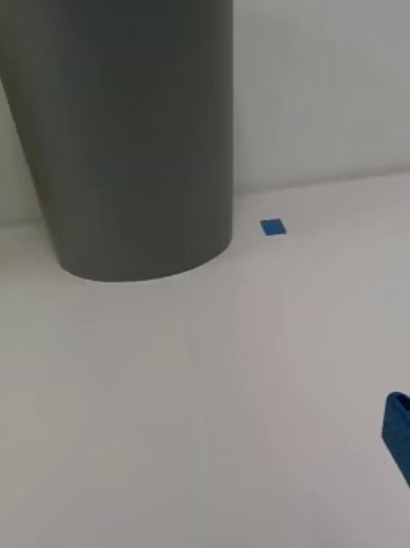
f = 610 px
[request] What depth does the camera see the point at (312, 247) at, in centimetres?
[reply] 50.4 cm.
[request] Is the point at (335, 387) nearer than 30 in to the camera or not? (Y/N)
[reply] Y.
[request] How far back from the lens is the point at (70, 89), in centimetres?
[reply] 40.3 cm.
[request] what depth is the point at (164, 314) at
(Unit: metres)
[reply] 0.425 m.
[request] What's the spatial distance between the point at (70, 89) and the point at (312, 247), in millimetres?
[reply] 229 mm.
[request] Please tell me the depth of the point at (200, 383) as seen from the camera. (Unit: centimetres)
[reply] 34.9 cm.
